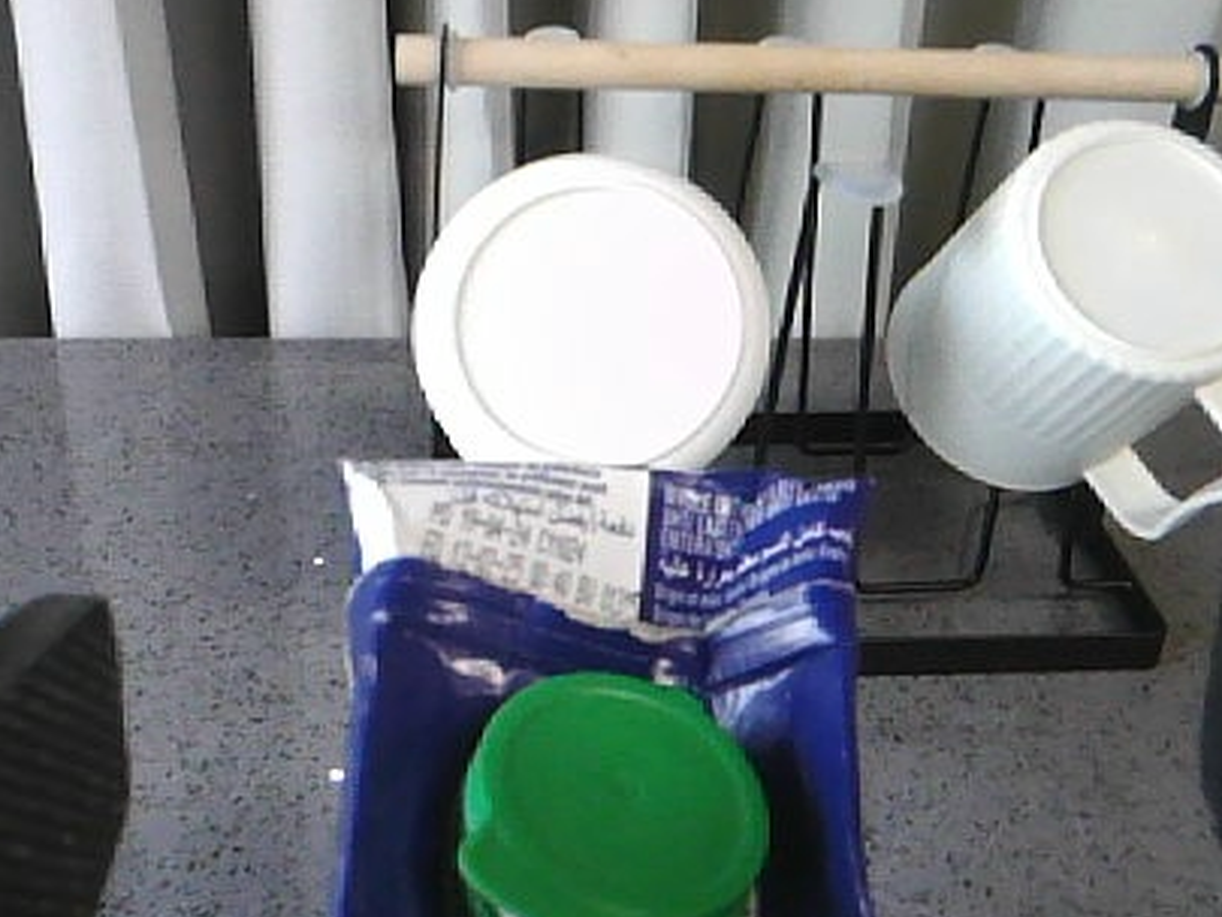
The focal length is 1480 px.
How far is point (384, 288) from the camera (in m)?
0.593
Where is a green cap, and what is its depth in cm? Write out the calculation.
Position in the image: (611, 800)
Edges: (466, 786), (766, 856)
Size in pixels = √((766 − 466)² + (856 − 786)²) = 308 px
Real size ≈ 3.0 cm
Distance = focal length × real size ÷ size in pixels = 1480 × 3.0 ÷ 308 = 14.4 cm
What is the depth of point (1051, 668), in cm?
45.0
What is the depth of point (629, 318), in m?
0.352
